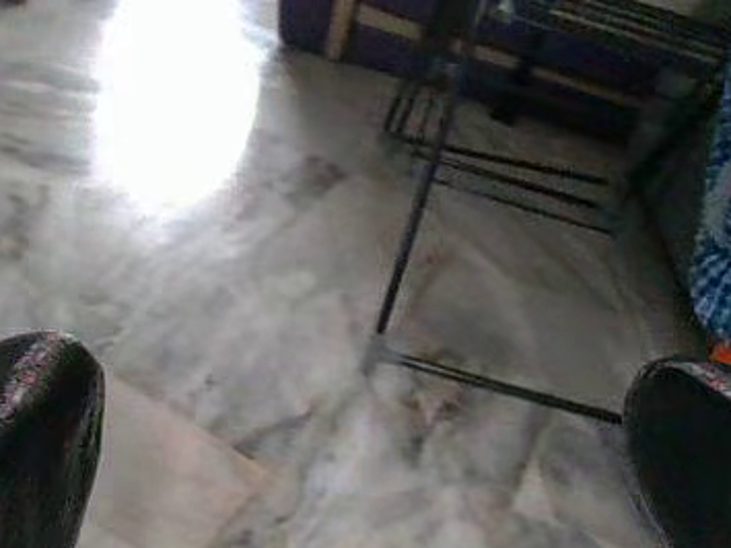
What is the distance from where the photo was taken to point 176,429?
106.7cm

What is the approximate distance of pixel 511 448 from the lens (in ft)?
4.041

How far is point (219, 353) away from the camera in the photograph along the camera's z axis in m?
1.209

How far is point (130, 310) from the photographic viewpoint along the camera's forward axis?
4.043 ft

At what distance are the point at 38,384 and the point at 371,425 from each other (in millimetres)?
1120

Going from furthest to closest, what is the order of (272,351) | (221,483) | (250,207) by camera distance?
(250,207) → (272,351) → (221,483)

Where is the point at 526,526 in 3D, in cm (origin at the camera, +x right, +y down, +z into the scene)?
(21.4, 33.9, 111.4)

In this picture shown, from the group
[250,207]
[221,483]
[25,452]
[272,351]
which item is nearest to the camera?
[25,452]

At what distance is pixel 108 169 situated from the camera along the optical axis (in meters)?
1.521

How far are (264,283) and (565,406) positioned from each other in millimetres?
518

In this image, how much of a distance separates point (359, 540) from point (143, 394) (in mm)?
346

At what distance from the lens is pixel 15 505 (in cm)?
6.8

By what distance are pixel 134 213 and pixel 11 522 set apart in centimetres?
142.1

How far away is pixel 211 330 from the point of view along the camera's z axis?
4.086 ft

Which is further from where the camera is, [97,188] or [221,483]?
[97,188]

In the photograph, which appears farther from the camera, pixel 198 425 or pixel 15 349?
pixel 198 425

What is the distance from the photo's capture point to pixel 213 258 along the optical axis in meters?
1.393

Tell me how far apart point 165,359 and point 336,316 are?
0.310 m

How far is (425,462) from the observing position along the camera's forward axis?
1.156 m

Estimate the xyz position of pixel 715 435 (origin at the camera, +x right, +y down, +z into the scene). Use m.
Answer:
(0.035, 0.017, 0.086)

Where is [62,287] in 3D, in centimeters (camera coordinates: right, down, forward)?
(-45.2, 2.1, 122.6)

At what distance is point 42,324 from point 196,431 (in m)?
0.279

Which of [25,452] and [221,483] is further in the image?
[221,483]
